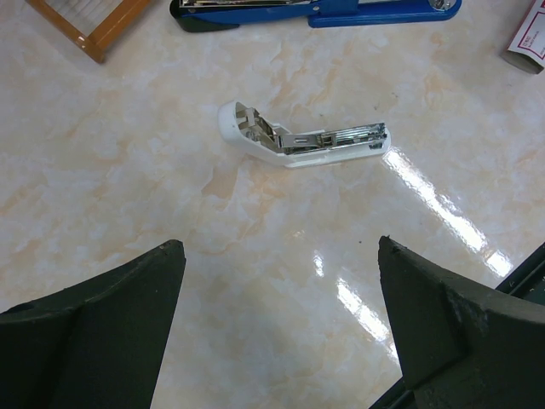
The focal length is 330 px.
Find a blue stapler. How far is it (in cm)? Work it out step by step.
Position in the image: (197, 16)
Endpoints: (173, 16), (453, 16)
Size in the image = 453 − 173 = 280 px
Real size ≈ 28.0 cm
Depth = focal length × real size ÷ size in the image = 330 × 28.0 ÷ 280 = 33.0 cm
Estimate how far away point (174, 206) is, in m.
0.326
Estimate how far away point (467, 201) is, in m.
0.310
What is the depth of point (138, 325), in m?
0.103
